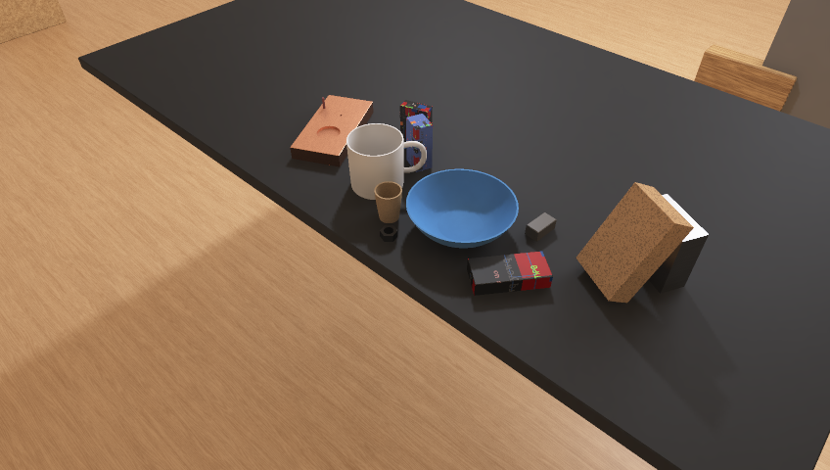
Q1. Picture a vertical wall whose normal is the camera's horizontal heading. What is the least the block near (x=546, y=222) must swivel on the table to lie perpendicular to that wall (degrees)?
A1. 48°.

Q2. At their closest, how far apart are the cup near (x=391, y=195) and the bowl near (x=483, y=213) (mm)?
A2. 10 millimeters.

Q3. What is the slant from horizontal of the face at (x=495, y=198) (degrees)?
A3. 51°.

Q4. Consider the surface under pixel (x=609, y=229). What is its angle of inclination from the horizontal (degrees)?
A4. 63°.

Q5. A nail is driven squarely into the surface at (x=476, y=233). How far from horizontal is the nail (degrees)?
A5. 88°.

